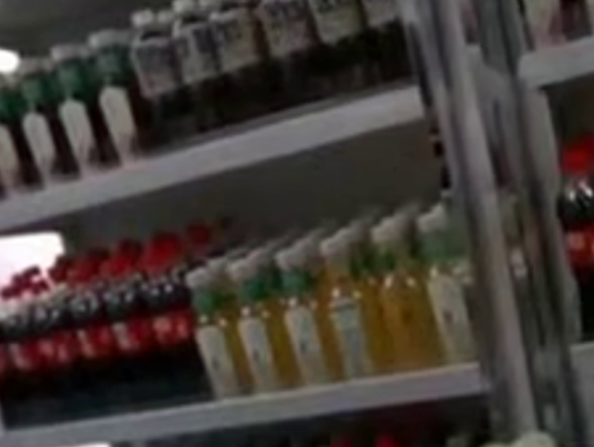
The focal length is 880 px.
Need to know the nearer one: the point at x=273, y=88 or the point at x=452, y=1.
the point at x=452, y=1

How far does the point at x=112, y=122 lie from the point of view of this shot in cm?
135 cm

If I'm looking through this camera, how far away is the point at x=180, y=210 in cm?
166 cm

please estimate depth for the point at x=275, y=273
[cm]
128 cm

